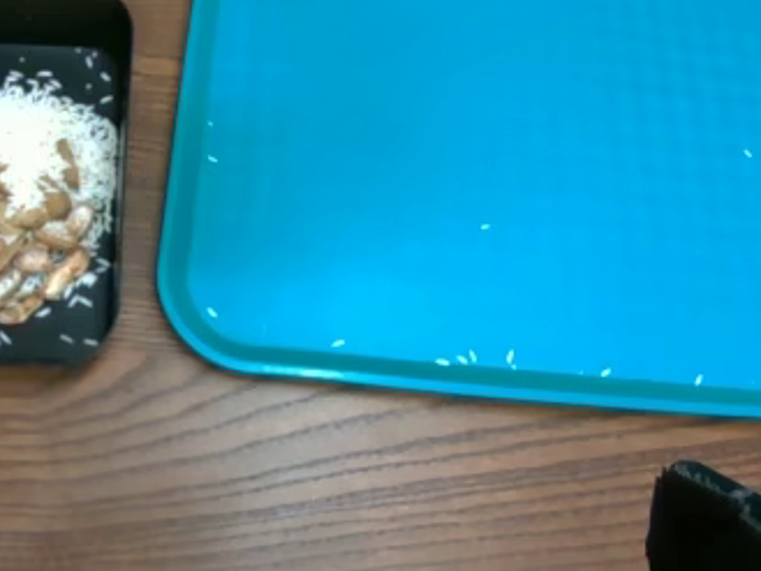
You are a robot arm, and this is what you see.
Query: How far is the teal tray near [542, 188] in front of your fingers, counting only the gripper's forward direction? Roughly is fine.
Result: 30cm
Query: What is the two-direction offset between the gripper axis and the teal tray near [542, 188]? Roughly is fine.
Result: Right by 13cm / down by 9cm
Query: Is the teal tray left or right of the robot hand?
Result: Right
